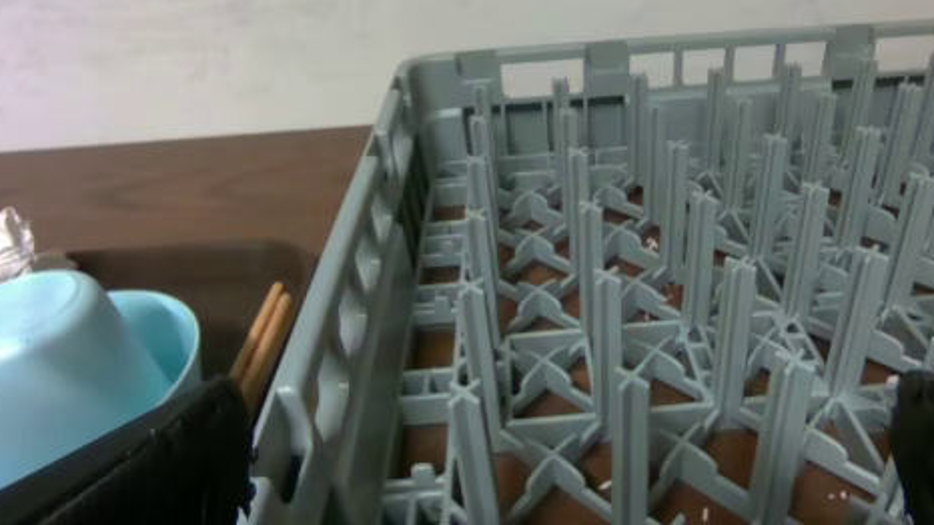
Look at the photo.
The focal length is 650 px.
Question: For the brown tray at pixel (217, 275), what's the left/right correction for the gripper in centimetres?
Answer: 21.9 cm to the left

Question: How far does the TCP still need to travel forward to reach the level of the brown tray in centimetres?
Answer: 28.2 cm

